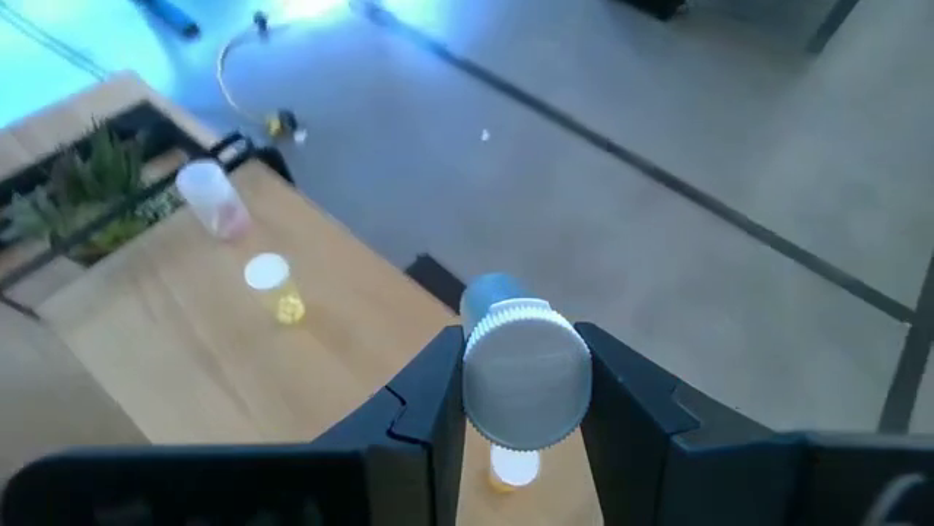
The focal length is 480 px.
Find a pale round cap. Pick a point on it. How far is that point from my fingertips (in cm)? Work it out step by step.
Where the fingertips would meet: at (523, 344), depth ≈ 10.9 cm
Pale round cap: at (267, 268), depth ≈ 30.0 cm
Ahead = object depth − fingertip depth = 30.0 − 10.9 = 19.1 cm
Right of the fingertips ≈ -14.4 cm
Down from the fingertips ≈ -1.6 cm
Straight-line distance = √(ahead² + right² + down²) = √(19.1² + (-14.4)² + (-1.6)²) = 24.0 cm
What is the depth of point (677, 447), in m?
0.058
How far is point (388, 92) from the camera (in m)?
1.841
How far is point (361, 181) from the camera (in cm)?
160.5
